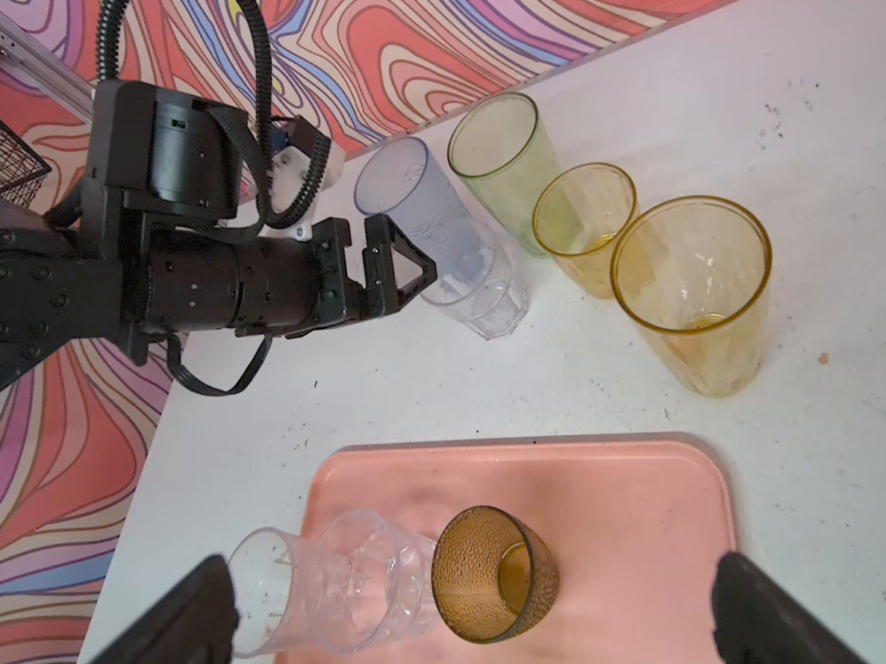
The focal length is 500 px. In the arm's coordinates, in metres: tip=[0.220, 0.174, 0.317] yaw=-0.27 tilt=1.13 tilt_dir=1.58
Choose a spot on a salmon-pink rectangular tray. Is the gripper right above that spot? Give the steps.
Salmon-pink rectangular tray: pixel (625, 507)
Where the gripper would land: (700, 627)
Error right in the picture ≈ -0.034 m
Error up in the picture ≈ 0.070 m
Picture right, in the arm's axes = (cos(yaw), sin(yaw)) = (cos(-0.27), sin(-0.27)) = (0.964, -0.267)
Picture up, in the arm's axes = (-sin(yaw), cos(yaw)) = (0.267, 0.964)
Move = error right × picture right + error up × picture up = -0.034 × (0.964, -0.267) + 0.070 × (0.267, 0.964) = (-0.014, 0.077) m
New position = tip + move = (0.220, 0.174) + (-0.014, 0.077) = (0.206, 0.251) m
Distance to move = √((-0.014)² + 0.077²) = 0.078 m
Lined up (within 0.02 m)? 0.078 ≥ 0.02, so no
